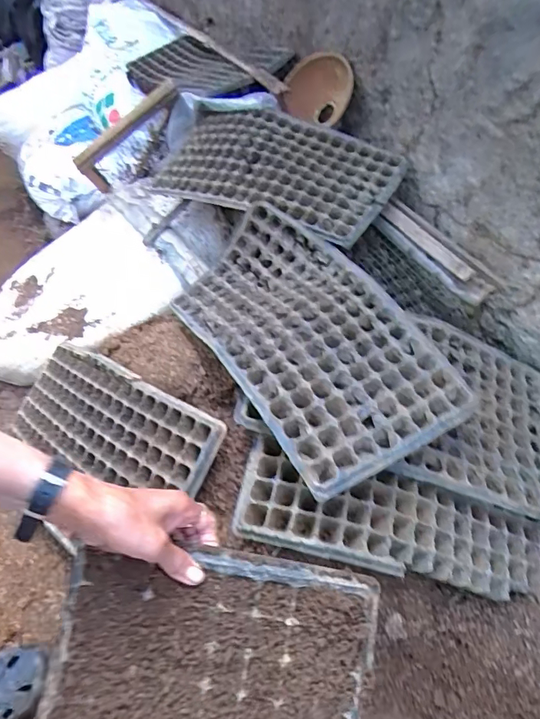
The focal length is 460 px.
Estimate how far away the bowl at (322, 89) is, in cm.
100.9
